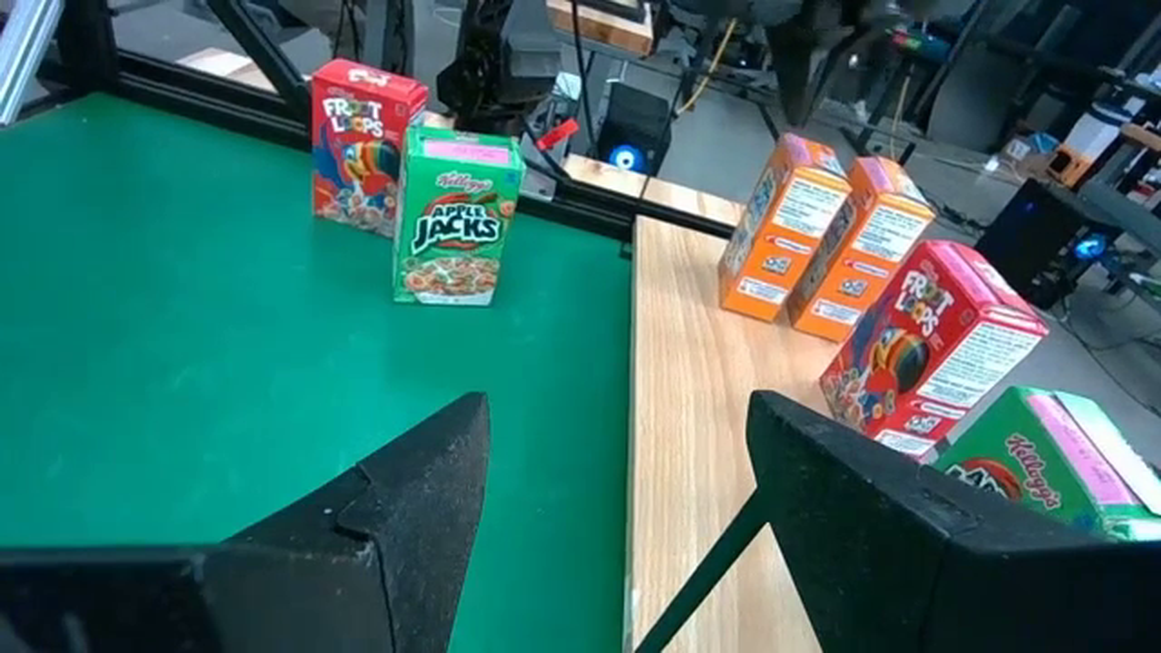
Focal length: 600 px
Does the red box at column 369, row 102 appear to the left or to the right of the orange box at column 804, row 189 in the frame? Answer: left
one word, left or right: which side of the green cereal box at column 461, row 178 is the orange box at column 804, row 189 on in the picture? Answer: right
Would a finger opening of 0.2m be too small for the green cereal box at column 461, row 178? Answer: no
